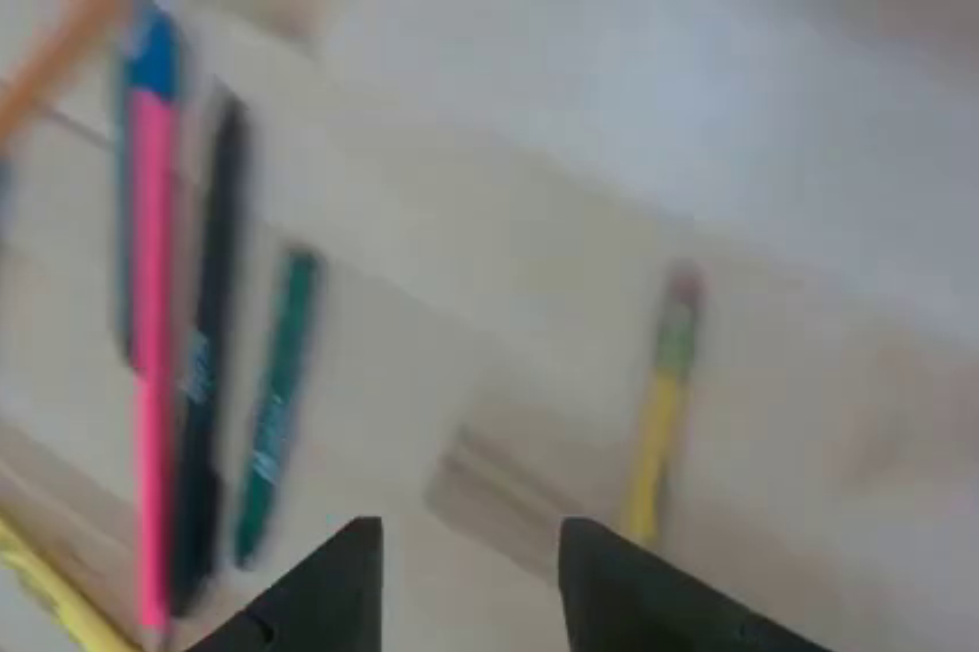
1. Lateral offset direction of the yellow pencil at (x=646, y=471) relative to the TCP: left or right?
right
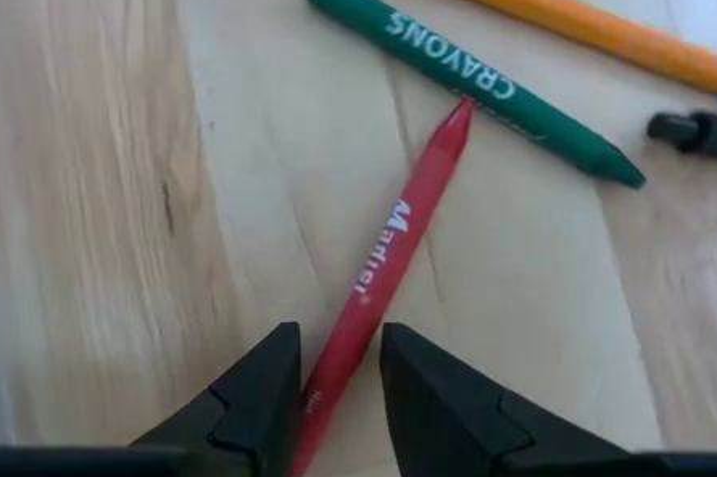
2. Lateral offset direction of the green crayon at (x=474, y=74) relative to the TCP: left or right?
right
